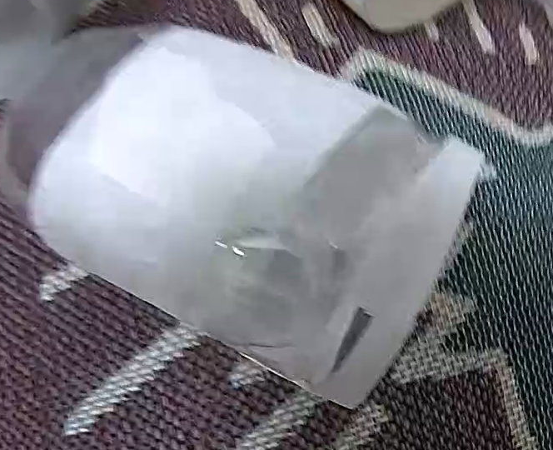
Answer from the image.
Which one is closer to the lens, the spot at (7,235) or the white label at (241,208), in this image? Answer: The white label at (241,208)
How distant is the spot at (393,377) from the white label at (241,208)? No need to be exact. Answer: 8 centimetres
I'm wondering how far the spot at (388,144) is from the spot at (7,235). No need to be exact. Answer: 13 centimetres
